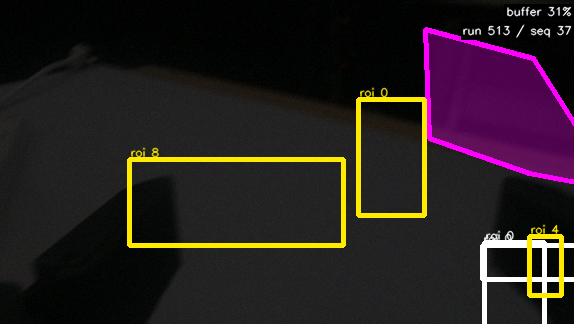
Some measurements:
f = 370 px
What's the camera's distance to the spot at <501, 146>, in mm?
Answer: 436 mm.
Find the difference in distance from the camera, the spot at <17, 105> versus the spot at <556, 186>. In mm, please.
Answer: 162 mm.
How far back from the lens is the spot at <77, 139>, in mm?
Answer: 395 mm.
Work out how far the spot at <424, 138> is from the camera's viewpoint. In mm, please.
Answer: 443 mm.
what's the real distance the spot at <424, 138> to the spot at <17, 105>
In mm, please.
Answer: 517 mm.
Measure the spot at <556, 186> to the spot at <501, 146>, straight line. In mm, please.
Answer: 118 mm.
